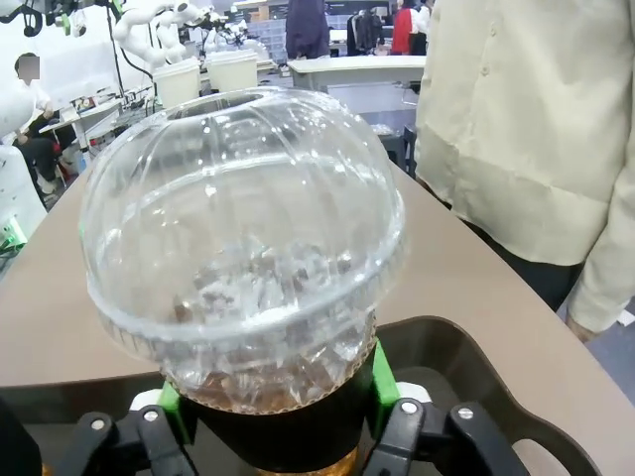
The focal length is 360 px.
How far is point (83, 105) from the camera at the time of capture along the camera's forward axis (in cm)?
191.8

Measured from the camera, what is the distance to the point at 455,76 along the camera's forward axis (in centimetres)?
44.5

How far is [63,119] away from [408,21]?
16.223 ft

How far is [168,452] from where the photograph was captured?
0.073 metres

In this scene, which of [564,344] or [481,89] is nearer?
[564,344]

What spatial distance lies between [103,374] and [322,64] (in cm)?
202.2

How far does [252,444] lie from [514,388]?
181 millimetres

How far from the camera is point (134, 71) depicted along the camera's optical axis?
2282 mm

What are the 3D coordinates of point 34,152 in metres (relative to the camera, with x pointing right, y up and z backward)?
(-2.350, 0.788, -2.243)

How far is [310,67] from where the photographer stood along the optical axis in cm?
179.3

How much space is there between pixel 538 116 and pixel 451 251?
7.98 inches

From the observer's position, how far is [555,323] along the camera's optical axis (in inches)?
9.30

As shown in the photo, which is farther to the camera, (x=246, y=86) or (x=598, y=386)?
(x=246, y=86)

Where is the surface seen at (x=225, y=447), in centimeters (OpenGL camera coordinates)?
(-5.4, -11.8, -18.4)

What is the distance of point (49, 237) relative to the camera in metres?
0.440

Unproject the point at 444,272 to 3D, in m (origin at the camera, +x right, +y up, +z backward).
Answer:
(0.112, -0.022, -0.304)

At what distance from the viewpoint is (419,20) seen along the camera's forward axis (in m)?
4.370

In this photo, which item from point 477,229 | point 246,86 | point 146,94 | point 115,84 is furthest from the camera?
point 146,94

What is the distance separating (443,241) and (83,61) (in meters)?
2.657

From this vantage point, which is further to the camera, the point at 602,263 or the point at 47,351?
the point at 602,263

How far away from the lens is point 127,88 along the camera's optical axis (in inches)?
89.63

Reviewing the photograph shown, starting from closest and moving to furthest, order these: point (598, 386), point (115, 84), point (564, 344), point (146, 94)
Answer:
point (598, 386), point (564, 344), point (115, 84), point (146, 94)

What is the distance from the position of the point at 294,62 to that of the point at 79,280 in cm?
214.6
